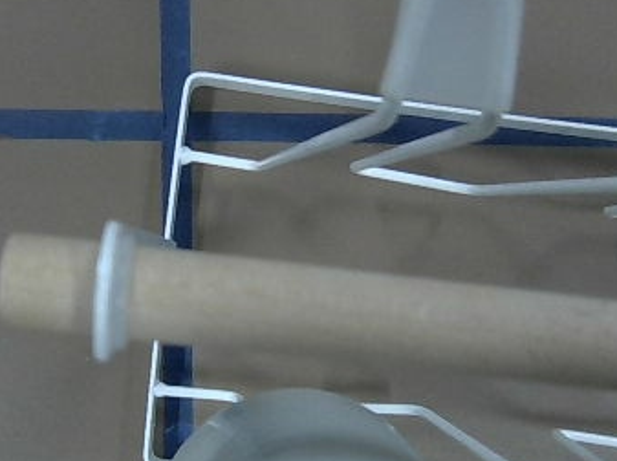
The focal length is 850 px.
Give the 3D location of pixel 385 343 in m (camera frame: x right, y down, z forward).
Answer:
(0.011, 0.016, 0.119)

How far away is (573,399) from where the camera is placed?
297 millimetres

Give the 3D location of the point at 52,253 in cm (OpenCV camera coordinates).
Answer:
(-3.5, 0.3, 11.4)

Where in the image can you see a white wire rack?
[480,172]

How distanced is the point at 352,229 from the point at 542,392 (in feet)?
0.29

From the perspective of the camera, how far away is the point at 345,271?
122mm

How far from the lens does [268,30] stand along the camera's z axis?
29.3 cm

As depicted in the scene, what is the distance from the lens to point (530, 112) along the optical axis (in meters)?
0.30

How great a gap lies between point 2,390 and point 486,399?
165mm

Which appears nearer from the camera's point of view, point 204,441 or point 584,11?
point 204,441

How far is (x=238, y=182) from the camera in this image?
11.40 inches

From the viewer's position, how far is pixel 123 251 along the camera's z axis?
0.12 meters

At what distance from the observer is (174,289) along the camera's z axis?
0.12 m

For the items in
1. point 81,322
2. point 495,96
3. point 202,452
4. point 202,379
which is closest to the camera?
point 81,322

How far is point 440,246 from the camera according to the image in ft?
0.97

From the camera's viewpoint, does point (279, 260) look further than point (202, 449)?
Yes

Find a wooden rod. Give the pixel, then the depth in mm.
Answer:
[465,321], 120 mm

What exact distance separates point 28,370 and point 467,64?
0.20 m

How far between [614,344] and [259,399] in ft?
0.27
